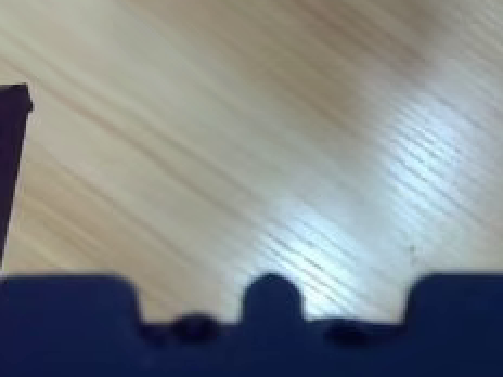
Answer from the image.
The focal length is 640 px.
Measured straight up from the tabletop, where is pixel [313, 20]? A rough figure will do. 0.00 meters
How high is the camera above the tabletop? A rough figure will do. 0.25 meters
